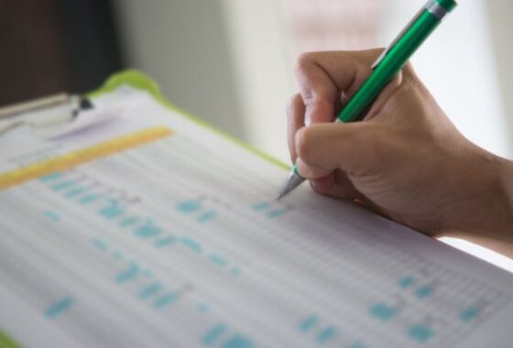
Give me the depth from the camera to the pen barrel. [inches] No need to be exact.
Its depth is about 20 inches.
